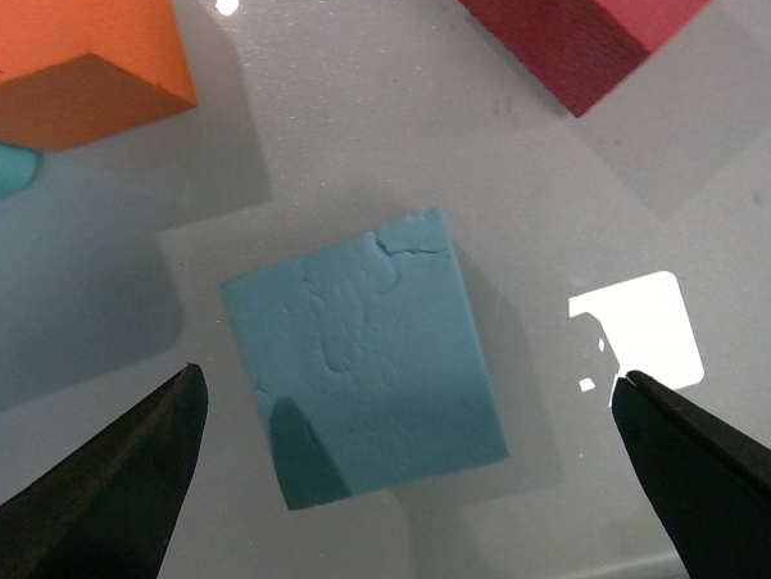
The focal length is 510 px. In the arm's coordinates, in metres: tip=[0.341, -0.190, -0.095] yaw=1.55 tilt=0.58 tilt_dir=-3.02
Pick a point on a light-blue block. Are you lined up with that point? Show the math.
Light-blue block: pixel (362, 347)
Spot straight below the gripper: (403, 372)
Gap right in the picture ~ -0.010 m
Gap up in the picture ~ 0.006 m
Picture right, in the arm's axes = (cos(yaw), sin(yaw)) = (cos(1.55), sin(1.55)) = (0.021, 1.000)
Picture up, in the arm's axes = (-sin(yaw), cos(yaw)) = (-1.000, 0.021)
Move = gap right * picture right + gap up * picture up = -0.010 * (0.021, 1.000) + 0.006 * (-1.000, 0.021) = (-0.006, -0.010) m
Goal = tip + move = (0.341, -0.190) + (-0.006, -0.010) = (0.335, -0.200) m
Length of the move = sqrt((-0.006)**2 + (-0.010)**2) = 0.012 m
Lined up (within 0.02 m)? 0.012 < 0.02, so yes
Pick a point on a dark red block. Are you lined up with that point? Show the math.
Dark red block: pixel (592, 13)
Spot straight below the gripper: (403, 372)
Gap right in the picture ~ 0.043 m
Gap up in the picture ~ 0.086 m
Picture right, in the arm's axes = (cos(yaw), sin(yaw)) = (cos(1.55), sin(1.55)) = (0.021, 1.000)
Picture up, in the arm's axes = (-sin(yaw), cos(yaw)) = (-1.000, 0.021)
Move = gap right * picture right + gap up * picture up = 0.043 * (0.021, 1.000) + 0.086 * (-1.000, 0.021) = (-0.085, 0.045) m
Goal = tip + move = (0.341, -0.190) + (-0.085, 0.045) = (0.256, -0.145) m
Length of the move = sqrt((-0.085)**2 + 0.045**2) = 0.096 m
Lined up (within 0.02 m)? 0.096 >= 0.02, so no
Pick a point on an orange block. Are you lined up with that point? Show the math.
Orange block: pixel (53, 27)
Spot straight below the gripper: (403, 372)
Gap right in the picture ~ -0.092 m
Gap up in the picture ~ 0.086 m
Picture right, in the arm's axes = (cos(yaw), sin(yaw)) = (cos(1.55), sin(1.55)) = (0.021, 1.000)
Picture up, in the arm's axes = (-sin(yaw), cos(yaw)) = (-1.000, 0.021)
Move = gap right * picture right + gap up * picture up = -0.092 * (0.021, 1.000) + 0.086 * (-1.000, 0.021) = (-0.088, -0.090) m
Goal = tip + move = (0.341, -0.190) + (-0.088, -0.090) = (0.253, -0.280) m
Length of the move = sqrt((-0.088)**2 + (-0.090)**2) = 0.126 m
Lined up (within 0.02 m)? 0.126 >= 0.02, so no
